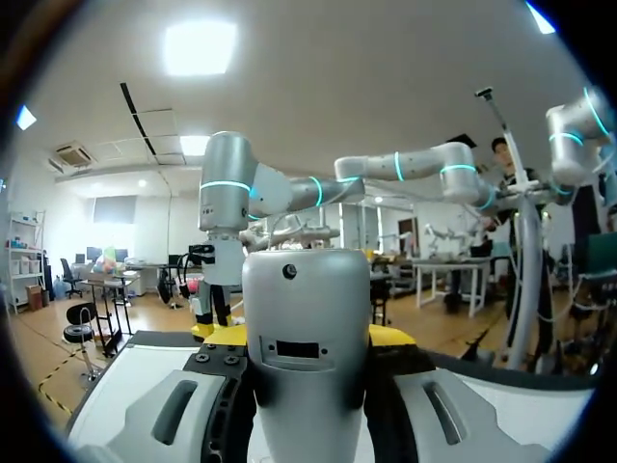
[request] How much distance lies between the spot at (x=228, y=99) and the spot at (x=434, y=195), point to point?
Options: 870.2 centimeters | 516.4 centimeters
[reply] 516.4 centimeters
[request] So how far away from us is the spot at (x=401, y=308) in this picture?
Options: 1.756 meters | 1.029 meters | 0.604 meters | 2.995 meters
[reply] 2.995 meters
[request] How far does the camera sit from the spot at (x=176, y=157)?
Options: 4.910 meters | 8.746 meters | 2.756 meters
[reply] 2.756 meters
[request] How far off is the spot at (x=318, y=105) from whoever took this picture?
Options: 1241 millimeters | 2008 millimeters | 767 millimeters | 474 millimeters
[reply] 2008 millimeters
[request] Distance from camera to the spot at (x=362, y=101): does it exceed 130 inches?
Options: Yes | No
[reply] No
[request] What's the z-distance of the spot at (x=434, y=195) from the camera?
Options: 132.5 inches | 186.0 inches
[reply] 186.0 inches
